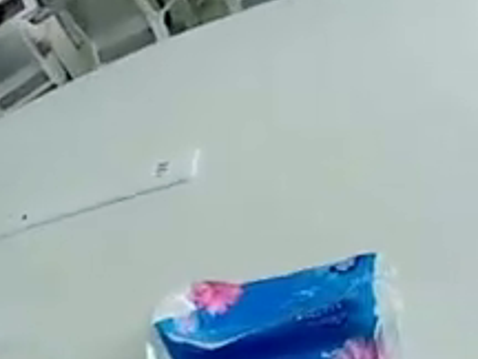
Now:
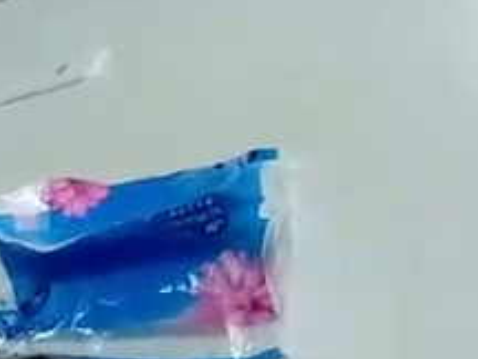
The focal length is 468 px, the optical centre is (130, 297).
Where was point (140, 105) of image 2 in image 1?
[246, 205]
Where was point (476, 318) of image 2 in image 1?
out of view
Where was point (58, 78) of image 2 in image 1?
[159, 178]
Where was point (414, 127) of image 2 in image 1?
[471, 212]
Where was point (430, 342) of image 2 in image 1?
out of view
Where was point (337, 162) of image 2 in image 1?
[416, 252]
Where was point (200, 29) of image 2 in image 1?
[279, 123]
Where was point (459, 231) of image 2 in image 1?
out of view
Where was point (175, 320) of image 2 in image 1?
out of view
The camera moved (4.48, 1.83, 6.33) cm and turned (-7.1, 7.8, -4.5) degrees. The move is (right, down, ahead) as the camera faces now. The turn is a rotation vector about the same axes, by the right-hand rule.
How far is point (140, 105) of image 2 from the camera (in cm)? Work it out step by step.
In image 1: (246, 205)
Lens distortion: too large to triangulate
Estimated depth ≈ 30.5 cm
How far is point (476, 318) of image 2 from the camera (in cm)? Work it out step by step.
In image 1: out of view, so can't triangulate
Estimated depth ≈ 13.4 cm
